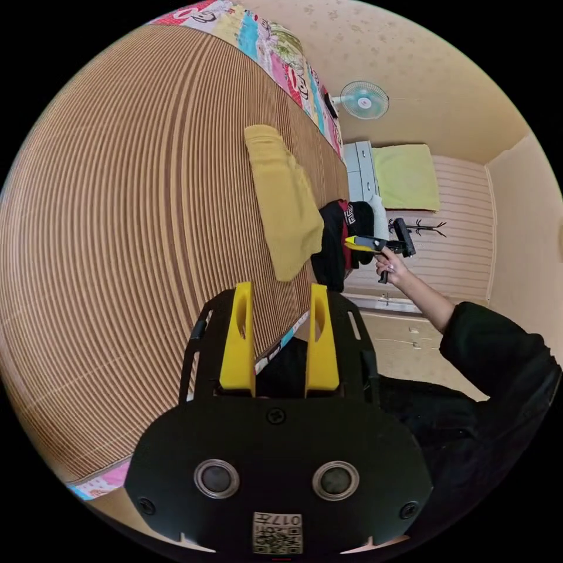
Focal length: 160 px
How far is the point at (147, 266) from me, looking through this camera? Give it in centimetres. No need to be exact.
It's roughly 15 centimetres from the lens.
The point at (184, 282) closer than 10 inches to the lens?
Yes
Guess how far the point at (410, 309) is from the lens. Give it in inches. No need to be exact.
The depth is 73 inches.
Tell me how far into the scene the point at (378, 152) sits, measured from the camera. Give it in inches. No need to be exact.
The camera is 59 inches from the point at (378, 152).
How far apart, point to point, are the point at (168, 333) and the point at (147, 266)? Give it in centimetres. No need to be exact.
9 centimetres
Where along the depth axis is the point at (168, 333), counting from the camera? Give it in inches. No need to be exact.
Its depth is about 7 inches.
